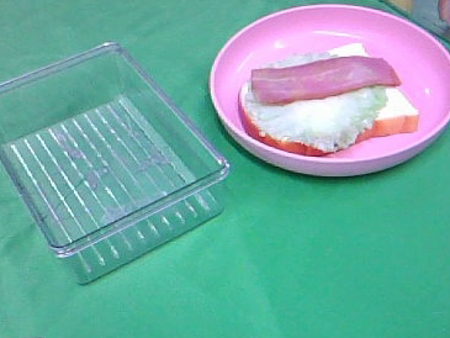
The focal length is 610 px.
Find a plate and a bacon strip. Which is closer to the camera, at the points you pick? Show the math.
Plate: pixel (311, 28), depth ≈ 58.3 cm
Bacon strip: pixel (324, 78), depth ≈ 51.6 cm
Depths: 51.6 < 58.3
Closer: bacon strip
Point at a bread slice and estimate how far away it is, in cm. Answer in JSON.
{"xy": [398, 116], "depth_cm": 49.5}
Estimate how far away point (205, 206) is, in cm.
44.6
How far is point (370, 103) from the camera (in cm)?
50.0
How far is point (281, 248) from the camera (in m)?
0.442
